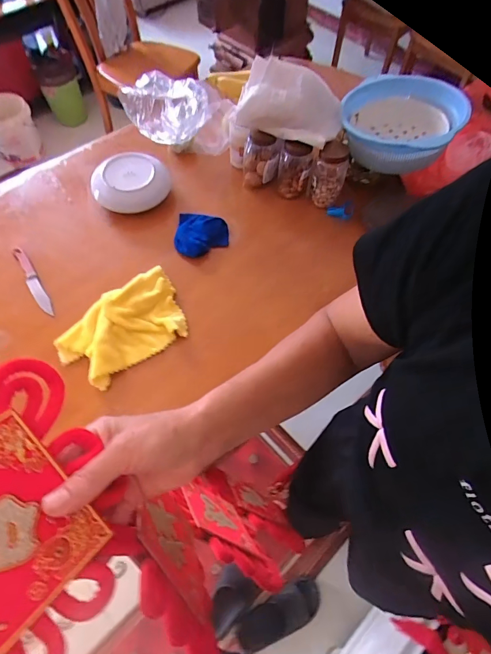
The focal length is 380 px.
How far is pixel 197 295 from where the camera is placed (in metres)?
0.810

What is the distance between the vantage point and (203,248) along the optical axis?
2.792ft

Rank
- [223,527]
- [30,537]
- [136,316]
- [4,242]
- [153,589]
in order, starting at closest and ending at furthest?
[30,537] < [153,589] < [223,527] < [136,316] < [4,242]

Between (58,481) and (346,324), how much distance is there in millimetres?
283

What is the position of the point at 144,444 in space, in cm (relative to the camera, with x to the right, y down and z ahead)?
(-7.7, 9.0, 29.0)

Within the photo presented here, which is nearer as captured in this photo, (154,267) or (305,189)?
(154,267)

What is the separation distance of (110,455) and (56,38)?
230.4 centimetres

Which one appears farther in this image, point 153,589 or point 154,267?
point 154,267

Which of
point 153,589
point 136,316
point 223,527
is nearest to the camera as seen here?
point 153,589

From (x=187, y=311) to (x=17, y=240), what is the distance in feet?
1.402

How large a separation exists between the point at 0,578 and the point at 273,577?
0.364 metres

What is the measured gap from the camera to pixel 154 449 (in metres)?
0.292

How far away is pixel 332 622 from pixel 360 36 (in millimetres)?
2911

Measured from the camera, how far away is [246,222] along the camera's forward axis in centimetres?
90.1

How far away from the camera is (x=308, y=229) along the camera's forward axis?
0.900m

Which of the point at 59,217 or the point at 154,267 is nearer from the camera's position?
the point at 154,267

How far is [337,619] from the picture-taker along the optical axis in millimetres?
1083

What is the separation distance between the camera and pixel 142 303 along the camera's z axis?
76.7 centimetres

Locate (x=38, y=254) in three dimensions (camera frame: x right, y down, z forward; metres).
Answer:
(-0.459, -0.160, 0.840)

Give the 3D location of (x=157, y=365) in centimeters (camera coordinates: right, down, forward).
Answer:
(-17.2, 7.6, 73.7)

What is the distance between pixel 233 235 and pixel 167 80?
363 mm

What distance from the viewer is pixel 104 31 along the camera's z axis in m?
1.390

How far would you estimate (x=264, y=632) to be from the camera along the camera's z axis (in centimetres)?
106.9
